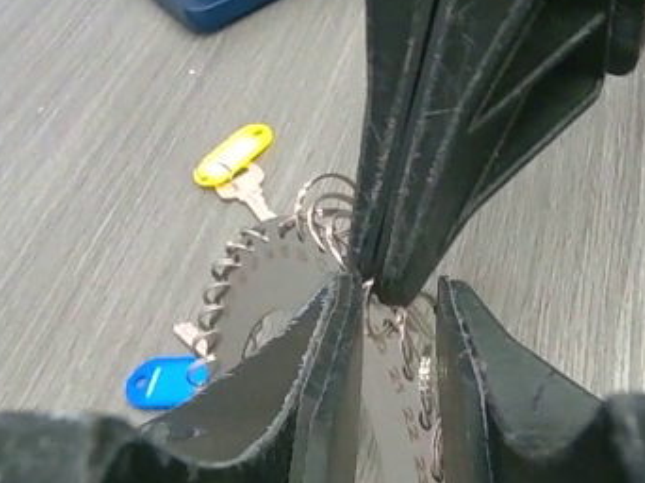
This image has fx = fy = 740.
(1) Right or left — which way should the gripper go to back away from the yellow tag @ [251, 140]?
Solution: Right
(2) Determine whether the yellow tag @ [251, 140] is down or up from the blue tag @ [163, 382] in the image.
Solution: Up
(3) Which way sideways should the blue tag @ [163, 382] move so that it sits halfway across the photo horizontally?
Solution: Right
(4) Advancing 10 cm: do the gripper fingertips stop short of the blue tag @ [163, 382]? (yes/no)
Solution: No
